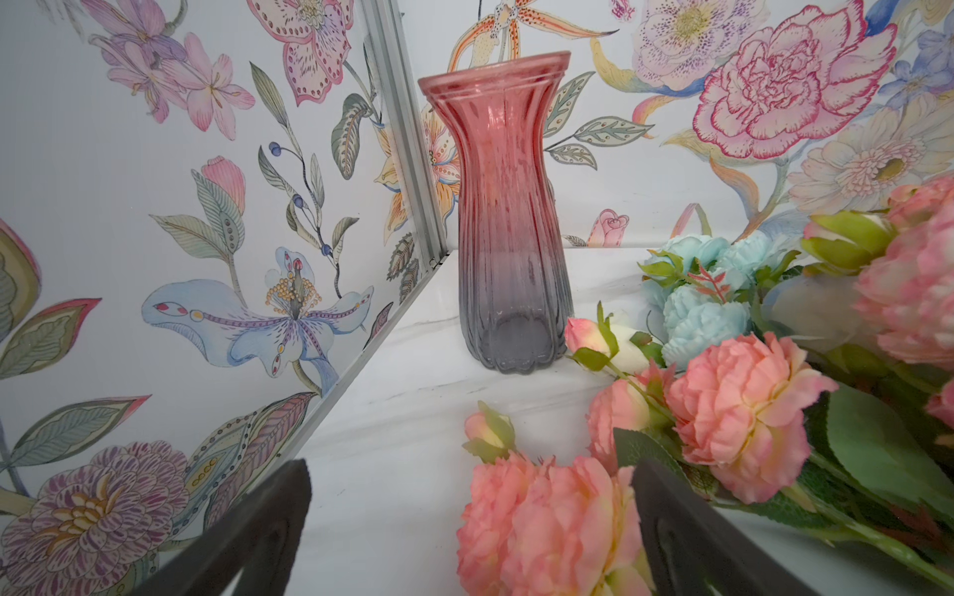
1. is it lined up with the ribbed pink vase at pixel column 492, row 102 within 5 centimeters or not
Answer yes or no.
no
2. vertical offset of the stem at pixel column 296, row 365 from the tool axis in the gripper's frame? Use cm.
Shift 13.3 centimeters down.
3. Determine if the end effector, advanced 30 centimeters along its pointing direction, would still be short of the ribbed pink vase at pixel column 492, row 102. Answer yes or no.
no
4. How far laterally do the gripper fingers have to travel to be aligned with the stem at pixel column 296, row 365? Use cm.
That's 18.3 centimeters to the left.
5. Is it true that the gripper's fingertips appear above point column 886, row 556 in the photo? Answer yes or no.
Yes.
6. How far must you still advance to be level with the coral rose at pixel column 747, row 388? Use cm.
The coral rose at pixel column 747, row 388: 4.6 centimeters.
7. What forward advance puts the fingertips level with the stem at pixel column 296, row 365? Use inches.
It's 8.5 inches.
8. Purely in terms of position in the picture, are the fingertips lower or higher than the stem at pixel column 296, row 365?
In the picture, the fingertips appear lower than the stem at pixel column 296, row 365.
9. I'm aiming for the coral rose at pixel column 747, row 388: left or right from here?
From what I can see, right.
